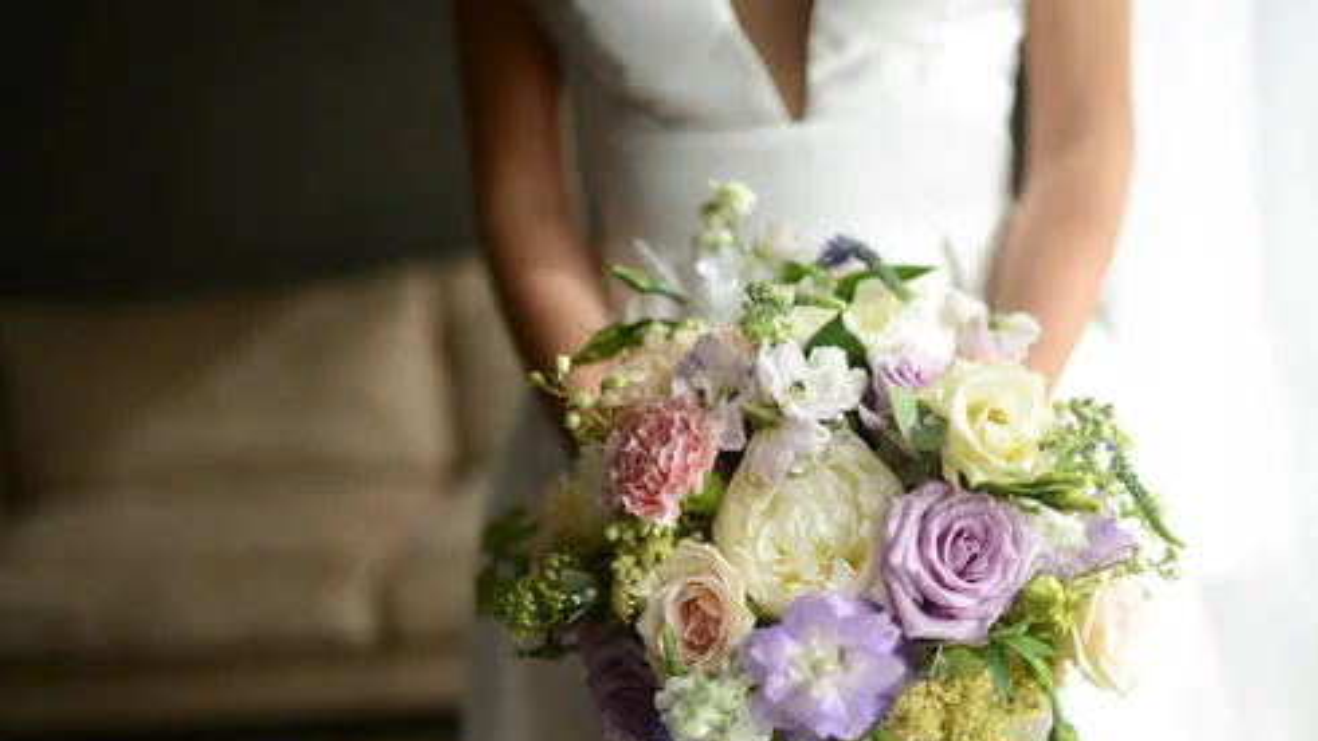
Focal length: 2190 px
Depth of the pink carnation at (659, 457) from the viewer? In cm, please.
about 101.5 cm

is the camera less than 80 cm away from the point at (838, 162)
no

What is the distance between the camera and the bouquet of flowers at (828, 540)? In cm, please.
about 102.2 cm

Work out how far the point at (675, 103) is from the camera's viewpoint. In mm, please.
about 1316 mm

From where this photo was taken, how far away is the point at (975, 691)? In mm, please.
about 1034 mm

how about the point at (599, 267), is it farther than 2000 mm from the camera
no

